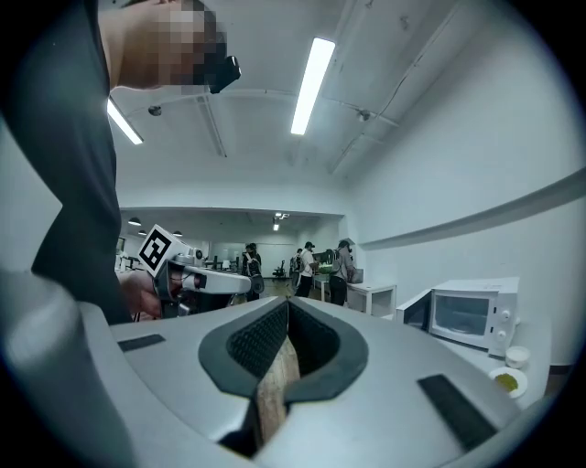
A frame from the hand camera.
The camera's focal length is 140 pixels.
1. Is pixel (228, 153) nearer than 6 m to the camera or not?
yes
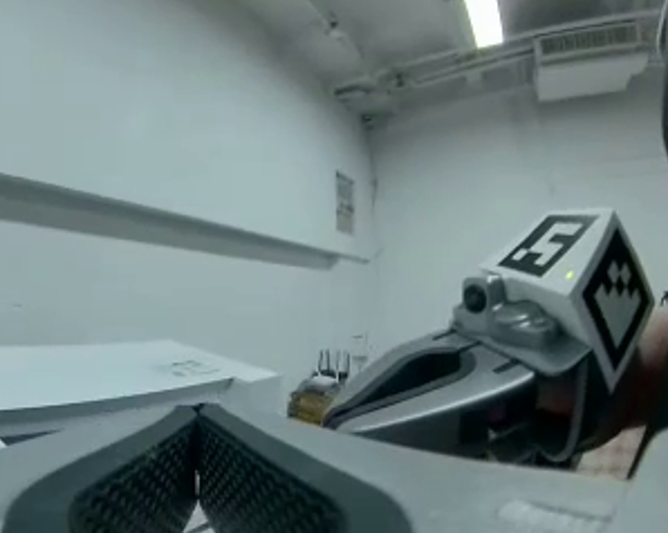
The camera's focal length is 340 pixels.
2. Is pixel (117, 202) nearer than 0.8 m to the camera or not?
no
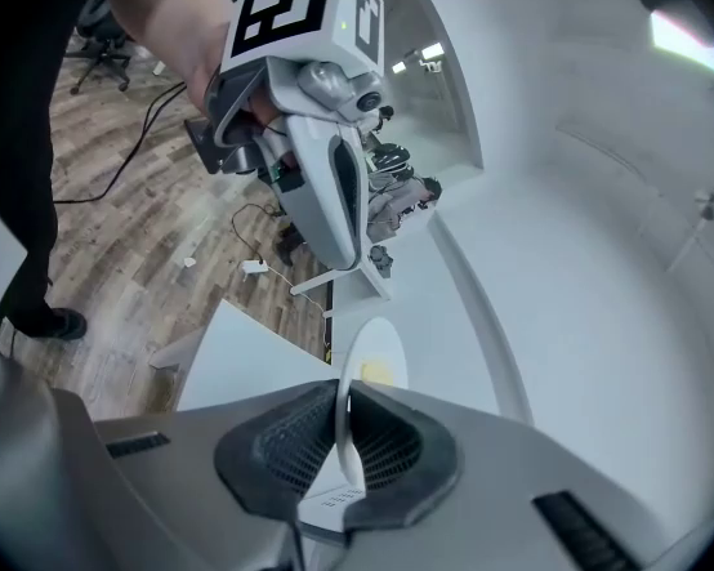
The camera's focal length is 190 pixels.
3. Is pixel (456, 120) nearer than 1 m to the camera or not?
no
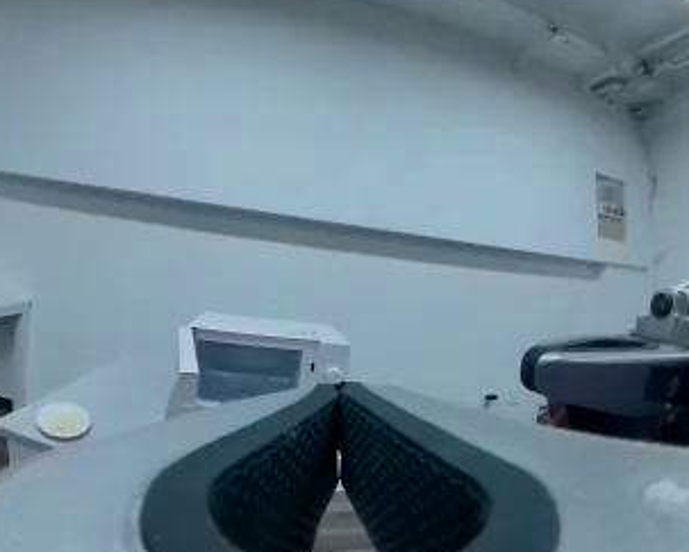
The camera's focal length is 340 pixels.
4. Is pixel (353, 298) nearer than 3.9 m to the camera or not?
yes
